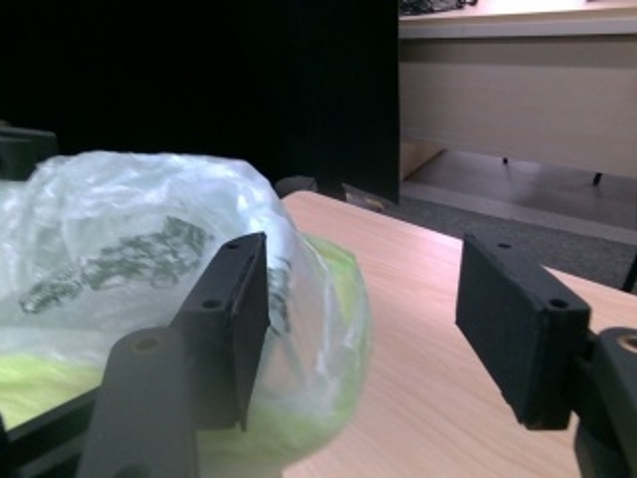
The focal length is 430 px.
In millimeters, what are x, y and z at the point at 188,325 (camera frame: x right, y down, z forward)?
(-21, 14, 71)

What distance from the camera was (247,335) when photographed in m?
0.081

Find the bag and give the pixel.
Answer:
(104,247)

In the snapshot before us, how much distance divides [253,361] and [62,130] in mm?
1318

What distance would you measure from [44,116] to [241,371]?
51.42 inches

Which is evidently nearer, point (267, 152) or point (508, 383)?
point (508, 383)

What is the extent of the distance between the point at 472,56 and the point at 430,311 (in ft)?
4.366

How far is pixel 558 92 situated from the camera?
137.2 centimetres

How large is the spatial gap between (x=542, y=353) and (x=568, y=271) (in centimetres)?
154.0

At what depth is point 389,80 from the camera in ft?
4.564

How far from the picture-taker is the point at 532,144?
1518 mm

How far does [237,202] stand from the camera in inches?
6.94

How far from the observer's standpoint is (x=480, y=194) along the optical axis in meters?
1.896

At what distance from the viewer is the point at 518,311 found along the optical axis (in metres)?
0.076

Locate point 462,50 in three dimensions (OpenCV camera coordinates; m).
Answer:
(0.510, -0.665, 1.511)

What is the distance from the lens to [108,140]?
1278 mm

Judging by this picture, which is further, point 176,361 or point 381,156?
point 381,156
